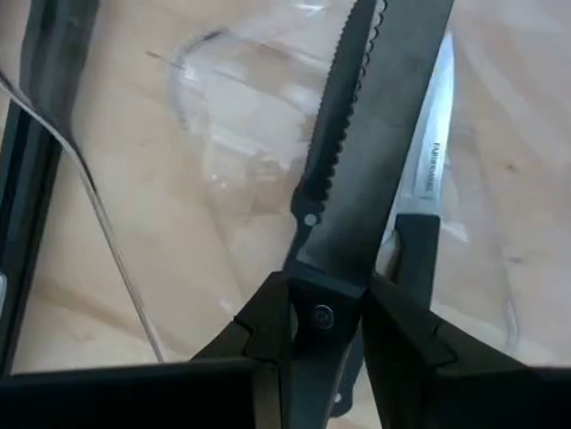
<question>Which is further into the scene, pixel (x=54, y=237) or pixel (x=246, y=62)?</question>
<answer>Pixel (x=54, y=237) is farther.</answer>
<question>Say how far the black serrated knife seen at (x=352, y=155) is from pixel (x=264, y=342). Use mm.</question>
<answer>Estimated: 47 millimetres.</answer>
<question>What's the distance from my viewpoint to the black serrated knife seen at (x=352, y=155)? Use mm.</question>
<answer>I'd estimate 91 millimetres.</answer>
<question>Which one's further back, pixel (x=264, y=342) or pixel (x=181, y=278)?</question>
<answer>Pixel (x=181, y=278), I'd say.</answer>
<question>depth from camera for pixel (x=495, y=57)
Use mm.</question>
<answer>I'd estimate 176 millimetres.</answer>
